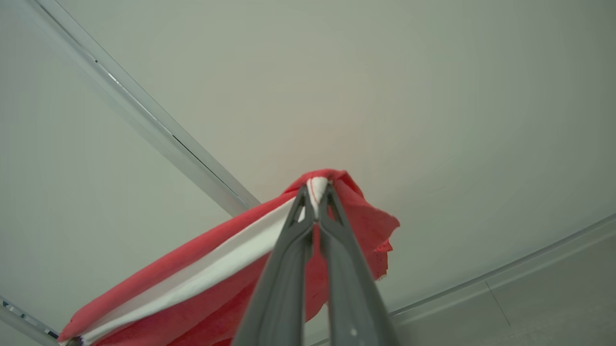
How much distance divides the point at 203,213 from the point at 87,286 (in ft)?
1.812

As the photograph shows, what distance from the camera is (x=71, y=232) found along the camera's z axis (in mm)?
625

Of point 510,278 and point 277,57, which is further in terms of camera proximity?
point 510,278

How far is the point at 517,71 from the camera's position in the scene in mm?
349

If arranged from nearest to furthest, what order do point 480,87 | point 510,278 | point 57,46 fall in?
point 480,87, point 57,46, point 510,278

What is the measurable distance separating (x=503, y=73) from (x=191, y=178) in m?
0.594

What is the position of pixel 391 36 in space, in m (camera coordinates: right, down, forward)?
(0.127, -0.208, 0.355)

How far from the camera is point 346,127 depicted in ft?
1.373

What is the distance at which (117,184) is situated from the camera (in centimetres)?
53.9

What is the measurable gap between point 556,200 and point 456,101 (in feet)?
0.915

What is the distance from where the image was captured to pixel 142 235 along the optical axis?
592 mm

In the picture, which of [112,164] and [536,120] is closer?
[536,120]

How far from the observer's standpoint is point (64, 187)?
1.846 feet

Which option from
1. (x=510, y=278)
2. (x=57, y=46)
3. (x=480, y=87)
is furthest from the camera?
(x=510, y=278)

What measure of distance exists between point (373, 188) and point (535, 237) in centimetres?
34.0

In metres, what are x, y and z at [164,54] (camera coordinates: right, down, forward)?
(-0.249, -0.209, 0.409)

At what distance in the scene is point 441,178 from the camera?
1.421 feet

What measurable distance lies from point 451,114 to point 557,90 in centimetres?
16.0

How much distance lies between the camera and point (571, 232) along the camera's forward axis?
440 millimetres

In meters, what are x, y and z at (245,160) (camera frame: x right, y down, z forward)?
(-0.122, -0.025, 0.472)

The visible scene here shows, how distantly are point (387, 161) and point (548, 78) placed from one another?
0.271 m

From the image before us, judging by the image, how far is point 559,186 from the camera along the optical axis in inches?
16.08
